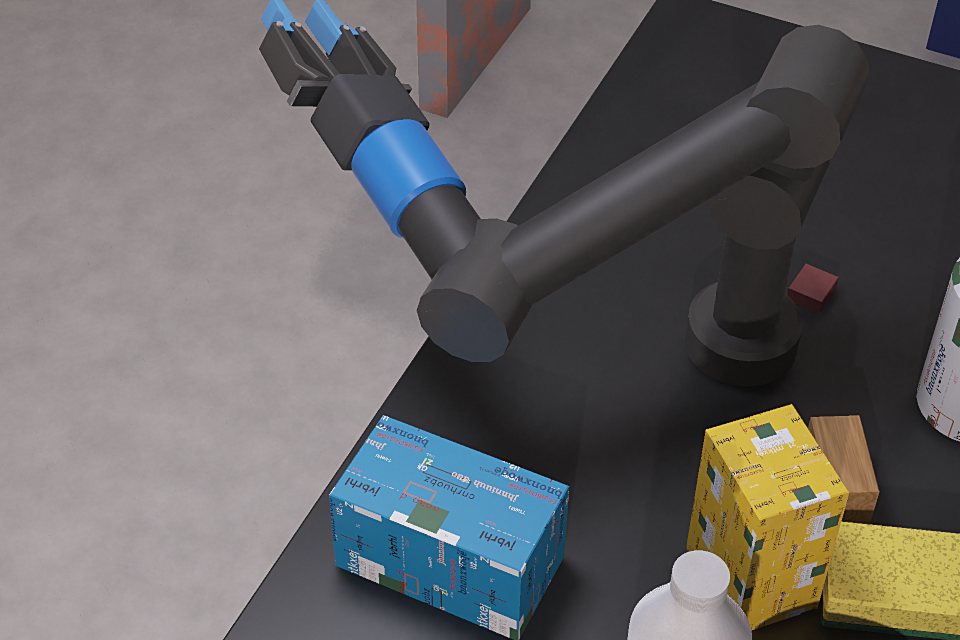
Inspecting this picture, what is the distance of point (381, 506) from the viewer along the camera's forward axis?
1.039 m

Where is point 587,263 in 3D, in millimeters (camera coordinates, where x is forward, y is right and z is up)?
(1044, 66, 35)

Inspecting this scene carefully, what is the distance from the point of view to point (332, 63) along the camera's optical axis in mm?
1184

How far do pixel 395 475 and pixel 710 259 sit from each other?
1.191 ft

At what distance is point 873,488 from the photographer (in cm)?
109.8

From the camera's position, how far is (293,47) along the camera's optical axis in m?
1.128

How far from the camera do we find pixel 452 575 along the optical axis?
1.045m

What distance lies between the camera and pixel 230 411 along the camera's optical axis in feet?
6.756

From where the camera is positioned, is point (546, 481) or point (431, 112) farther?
point (431, 112)

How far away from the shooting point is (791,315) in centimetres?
121.0

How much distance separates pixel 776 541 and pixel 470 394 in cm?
28.3

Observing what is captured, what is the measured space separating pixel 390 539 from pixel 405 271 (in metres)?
1.193

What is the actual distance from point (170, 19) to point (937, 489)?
173.9 cm

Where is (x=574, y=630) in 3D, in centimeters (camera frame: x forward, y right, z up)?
(107.0, 6.0, -19.7)

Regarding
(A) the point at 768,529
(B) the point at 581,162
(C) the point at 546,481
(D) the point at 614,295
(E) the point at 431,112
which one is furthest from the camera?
(E) the point at 431,112

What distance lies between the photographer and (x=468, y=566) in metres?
1.030
